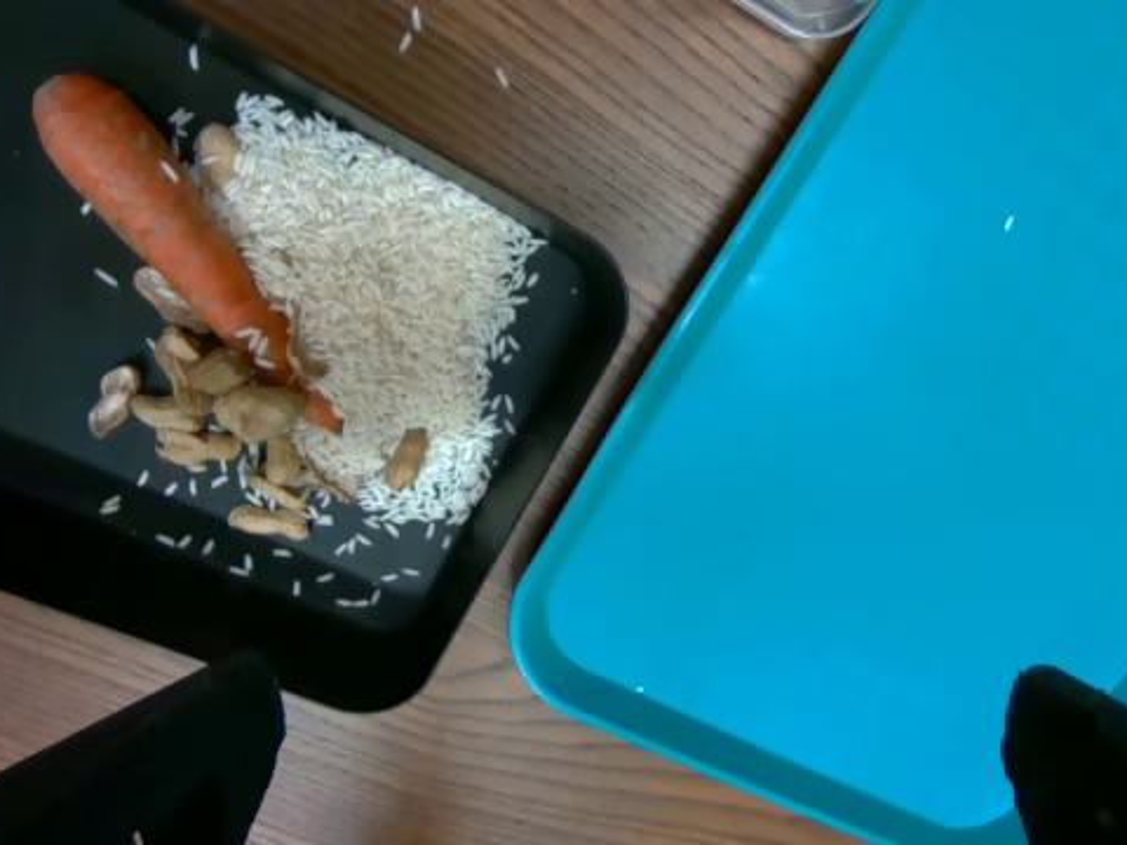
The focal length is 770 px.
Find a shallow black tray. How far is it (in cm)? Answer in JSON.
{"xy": [10, 325], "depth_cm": 25.0}
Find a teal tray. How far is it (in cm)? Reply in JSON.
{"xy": [1006, 418], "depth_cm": 31.5}
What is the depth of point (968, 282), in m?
0.294
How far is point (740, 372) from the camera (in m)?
0.291
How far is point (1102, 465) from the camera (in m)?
0.329
